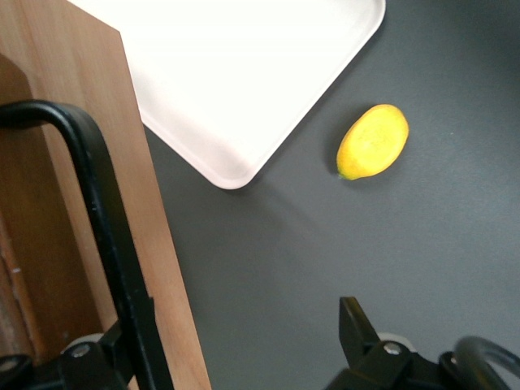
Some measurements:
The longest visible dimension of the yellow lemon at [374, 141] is 9 cm.
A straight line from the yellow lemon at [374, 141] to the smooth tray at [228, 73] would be 18 cm long.
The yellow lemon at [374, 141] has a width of 5 cm.
